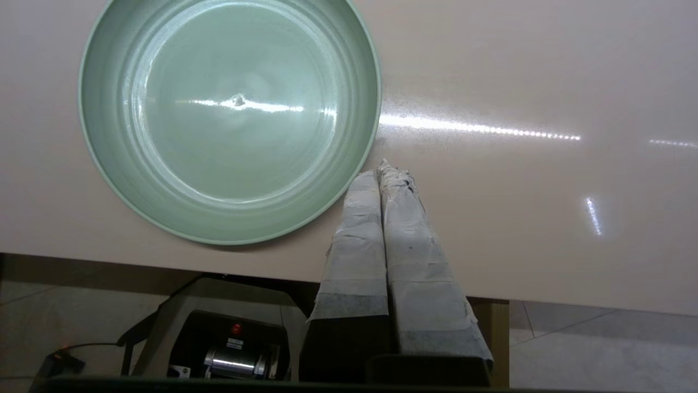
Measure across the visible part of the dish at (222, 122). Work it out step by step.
Physical size ≈ 19.6 cm
Edges: (81, 122), (378, 122)
Apparent size = 378 - 81 = 297 px
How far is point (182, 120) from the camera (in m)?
0.264
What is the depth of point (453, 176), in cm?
26.5
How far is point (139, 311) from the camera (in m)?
1.221
